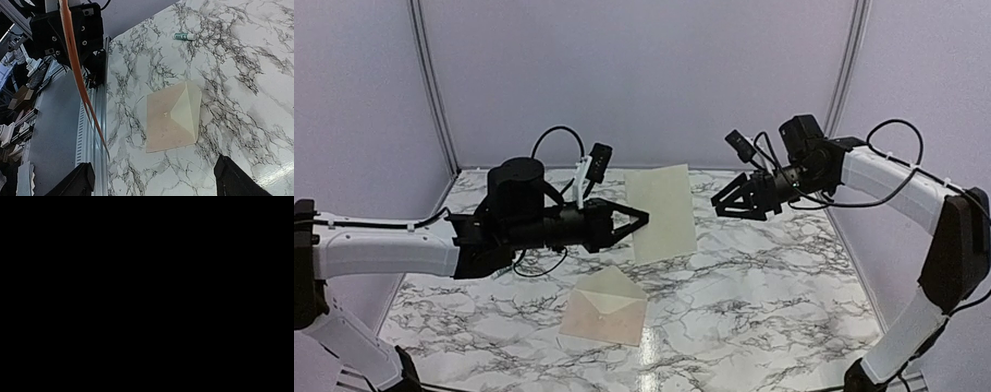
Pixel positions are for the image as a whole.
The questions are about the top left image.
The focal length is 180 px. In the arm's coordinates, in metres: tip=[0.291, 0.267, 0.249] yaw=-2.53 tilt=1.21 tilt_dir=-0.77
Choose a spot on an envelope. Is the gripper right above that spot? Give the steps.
Envelope: at (172, 116)
Spot straight below the gripper: (213, 191)
Error right in the picture ~ -0.064 m
Error up in the picture ~ 0.177 m
Picture right, in the arm's axes = (cos(yaw), sin(yaw)) = (cos(-2.53), sin(-2.53)) = (-0.819, -0.574)
Picture up, in the arm's axes = (-sin(yaw), cos(yaw)) = (0.574, -0.819)
Move = error right * picture right + error up * picture up = -0.064 * (-0.819, -0.574) + 0.177 * (0.574, -0.819) = (0.154, -0.108) m
New position = tip + move = (0.291, 0.267) + (0.154, -0.108) = (0.445, 0.159) m
Length of the move = sqrt(0.154**2 + (-0.108)**2) = 0.188 m
Lined up (within 0.02 m)? 0.188 >= 0.02, so no
